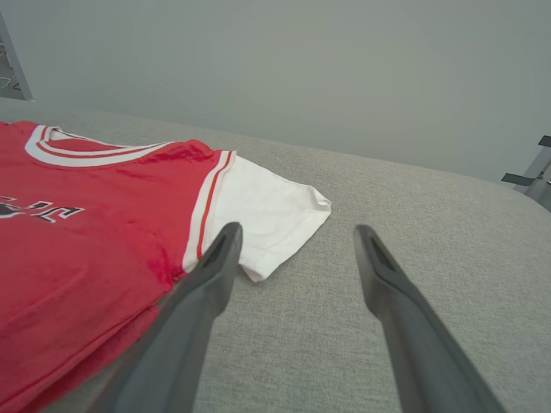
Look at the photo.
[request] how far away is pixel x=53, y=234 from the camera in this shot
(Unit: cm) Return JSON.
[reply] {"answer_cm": 14.8}
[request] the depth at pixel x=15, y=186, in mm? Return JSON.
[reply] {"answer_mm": 244}
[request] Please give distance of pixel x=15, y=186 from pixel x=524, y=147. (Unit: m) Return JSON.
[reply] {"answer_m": 0.790}
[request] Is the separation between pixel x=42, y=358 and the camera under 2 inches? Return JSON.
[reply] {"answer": false}
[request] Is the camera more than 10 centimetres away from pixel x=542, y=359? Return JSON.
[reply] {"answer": true}
